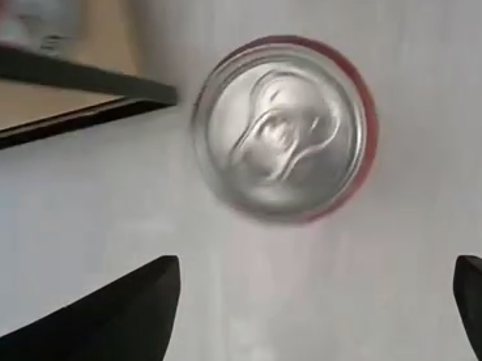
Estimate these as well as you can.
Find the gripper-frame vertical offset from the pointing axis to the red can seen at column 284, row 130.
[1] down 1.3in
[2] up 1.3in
2
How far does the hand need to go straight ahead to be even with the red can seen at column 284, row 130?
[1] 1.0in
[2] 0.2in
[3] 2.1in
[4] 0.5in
1
